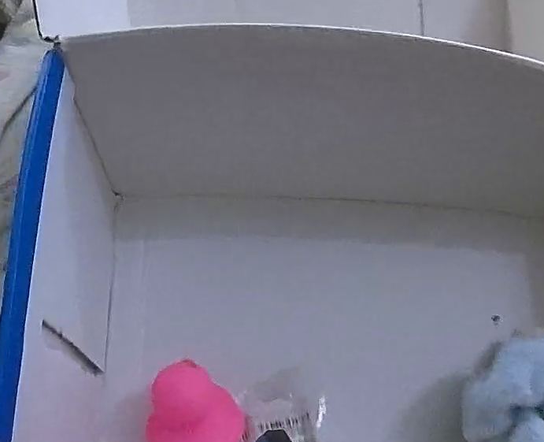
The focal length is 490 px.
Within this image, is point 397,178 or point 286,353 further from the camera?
point 397,178

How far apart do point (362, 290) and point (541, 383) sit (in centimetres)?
11.1

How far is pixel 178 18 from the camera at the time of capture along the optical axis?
1.230 feet

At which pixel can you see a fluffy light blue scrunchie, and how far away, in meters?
(537, 415), 0.188 meters

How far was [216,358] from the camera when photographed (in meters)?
0.238

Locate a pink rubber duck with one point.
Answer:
(194, 417)

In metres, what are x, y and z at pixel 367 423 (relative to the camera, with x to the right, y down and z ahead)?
(0.053, 0.098, 0.229)

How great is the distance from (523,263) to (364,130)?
142 mm

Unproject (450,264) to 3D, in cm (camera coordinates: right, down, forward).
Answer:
(10.8, 2.1, 27.7)

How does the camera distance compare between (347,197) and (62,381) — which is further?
(347,197)

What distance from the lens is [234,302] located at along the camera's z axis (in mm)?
254

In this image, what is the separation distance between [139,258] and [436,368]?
17.5 cm

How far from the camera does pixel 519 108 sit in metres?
0.218

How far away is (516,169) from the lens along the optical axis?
260 millimetres

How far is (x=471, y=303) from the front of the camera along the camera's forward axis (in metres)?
0.266

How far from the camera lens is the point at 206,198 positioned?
283 millimetres

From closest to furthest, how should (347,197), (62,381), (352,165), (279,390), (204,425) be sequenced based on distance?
(62,381) → (204,425) → (279,390) → (352,165) → (347,197)

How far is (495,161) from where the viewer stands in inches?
10.05

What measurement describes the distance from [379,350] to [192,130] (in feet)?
0.480
